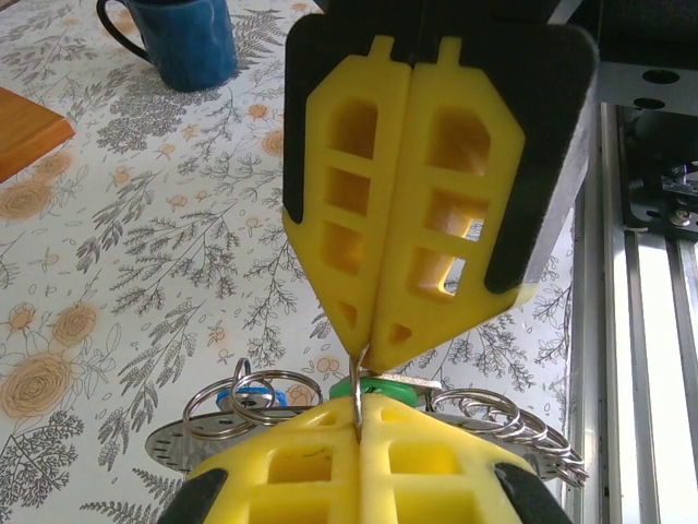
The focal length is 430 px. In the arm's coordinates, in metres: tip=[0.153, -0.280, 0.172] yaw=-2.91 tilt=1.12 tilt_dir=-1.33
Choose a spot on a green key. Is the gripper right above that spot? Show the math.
Green key: at (384, 386)
Spot straight below the gripper: (363, 516)
Error right in the image ≈ 0.005 m
Error up in the image ≈ 0.008 m
Image right, in the arm's axes = (cos(yaw), sin(yaw)) = (cos(-2.91), sin(-2.91)) = (-0.973, -0.230)
Image up, in the arm's axes = (-sin(yaw), cos(yaw)) = (0.230, -0.973)
Move = error right × image right + error up × image up = 0.005 × (-0.973, -0.230) + 0.008 × (0.230, -0.973) = (-0.003, -0.009) m
New position = tip + move = (0.153, -0.280) + (-0.003, -0.009) = (0.150, -0.289) m
Length of the move = √((-0.003)² + (-0.009)²) = 0.009 m
Lined up (within 0.02 m)? 0.009 < 0.02, so yes
